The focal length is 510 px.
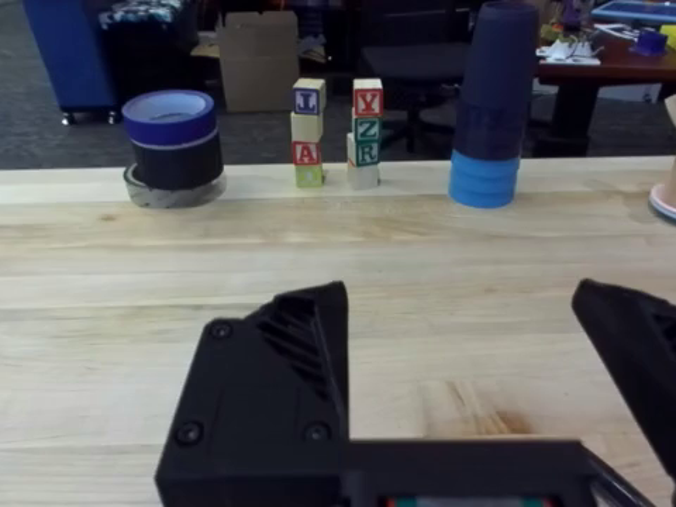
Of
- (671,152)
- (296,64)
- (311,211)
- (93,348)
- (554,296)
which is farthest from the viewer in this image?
(296,64)

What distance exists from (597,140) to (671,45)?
3.743 ft

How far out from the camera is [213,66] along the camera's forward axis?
11.219 ft

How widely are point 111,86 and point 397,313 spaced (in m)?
3.00

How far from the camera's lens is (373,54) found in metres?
2.38

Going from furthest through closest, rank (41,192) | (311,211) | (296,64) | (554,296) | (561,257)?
(296,64), (41,192), (311,211), (561,257), (554,296)

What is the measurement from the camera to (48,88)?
3457 millimetres

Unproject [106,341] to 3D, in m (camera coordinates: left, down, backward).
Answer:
(0.185, 0.070, -0.412)

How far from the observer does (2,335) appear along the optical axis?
1.382 ft

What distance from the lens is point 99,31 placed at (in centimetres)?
281.6

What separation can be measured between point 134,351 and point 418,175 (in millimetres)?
389

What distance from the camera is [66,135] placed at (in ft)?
9.16

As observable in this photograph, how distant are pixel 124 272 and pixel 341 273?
205 mm

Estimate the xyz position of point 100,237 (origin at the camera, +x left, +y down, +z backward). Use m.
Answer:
(0.247, -0.017, -0.538)

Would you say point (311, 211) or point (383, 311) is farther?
point (311, 211)

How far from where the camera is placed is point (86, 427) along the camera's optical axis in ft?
1.14

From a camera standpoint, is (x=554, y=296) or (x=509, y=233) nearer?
(x=554, y=296)

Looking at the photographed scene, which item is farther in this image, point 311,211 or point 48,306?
point 311,211

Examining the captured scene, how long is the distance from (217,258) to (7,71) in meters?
4.20

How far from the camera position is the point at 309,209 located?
0.57 meters

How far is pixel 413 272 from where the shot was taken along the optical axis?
477mm

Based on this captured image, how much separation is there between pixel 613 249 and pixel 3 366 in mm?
542

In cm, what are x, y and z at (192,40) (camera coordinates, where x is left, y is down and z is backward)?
(93.4, -136.9, -332.0)
